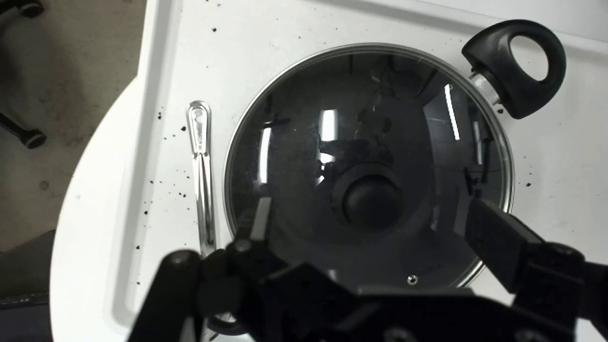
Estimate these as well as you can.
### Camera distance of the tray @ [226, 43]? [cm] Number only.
41.4

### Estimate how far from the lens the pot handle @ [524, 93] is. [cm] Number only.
29.3

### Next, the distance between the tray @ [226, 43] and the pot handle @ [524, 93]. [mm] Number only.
315

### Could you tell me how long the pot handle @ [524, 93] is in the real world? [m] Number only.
0.078

